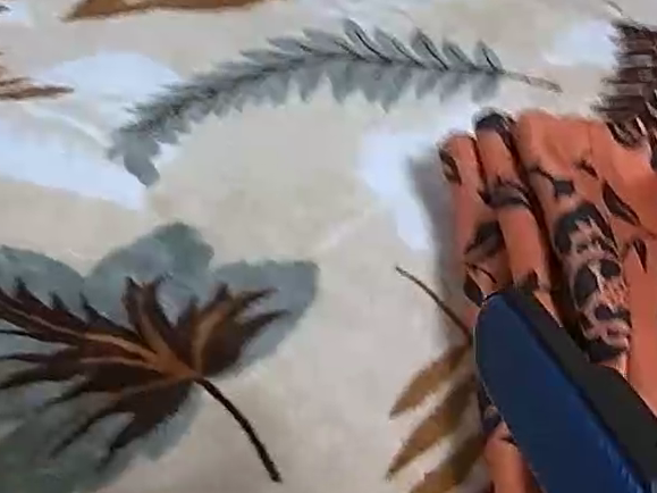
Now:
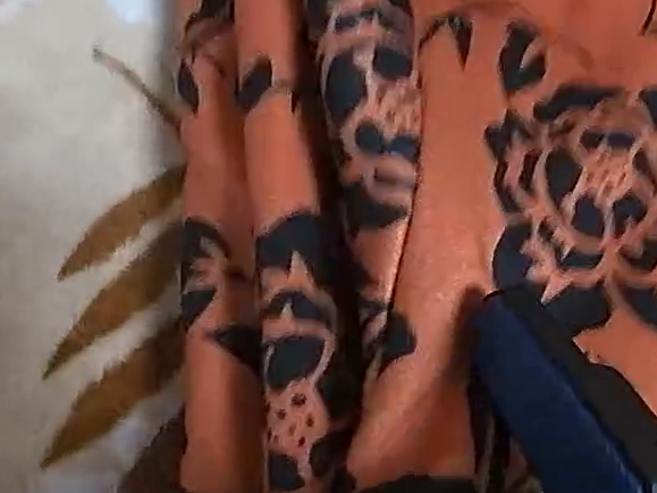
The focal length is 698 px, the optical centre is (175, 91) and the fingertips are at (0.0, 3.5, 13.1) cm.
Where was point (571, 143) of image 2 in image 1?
out of view
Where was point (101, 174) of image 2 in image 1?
[411, 349]
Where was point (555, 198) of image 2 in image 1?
out of view
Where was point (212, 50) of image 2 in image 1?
[486, 267]
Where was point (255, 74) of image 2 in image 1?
[527, 281]
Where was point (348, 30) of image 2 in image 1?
[584, 251]
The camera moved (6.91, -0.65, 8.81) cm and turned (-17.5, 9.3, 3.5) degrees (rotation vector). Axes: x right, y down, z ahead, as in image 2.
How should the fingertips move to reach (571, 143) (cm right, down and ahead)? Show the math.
In image 1: out of view, so can't triangulate
Depth ≈ 14.3 cm
Right of the camera ≈ 9.2 cm
Down from the camera ≈ 1.2 cm
From the fingertips = (right, down, depth) - fingertips = (9.2, 1.2, 14.3) - (0.0, 3.5, 13.1) = (9.2, -2.3, 1.2) cm
Would the fingertips close on that exact spot? no
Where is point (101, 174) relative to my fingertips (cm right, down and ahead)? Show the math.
In image 1: (411, 349)
Lens distortion: too large to triangulate
Depth ≈ 17.8 cm
Right of the camera = (x - centre x) * depth / focal length = (101 - 175) * 17.8 / 698 = -1.9 cm
Down from the camera = (y - centre y) * depth / focal length = (174 - 91) * 17.8 / 698 = 2.1 cm
From the fingertips = (right, down, depth) - fingertips = (-1.9, 2.1, 17.8) - (0.0, 3.5, 13.1) = (-1.9, -1.4, 4.7) cm
Would the fingertips close on that exact spot? no
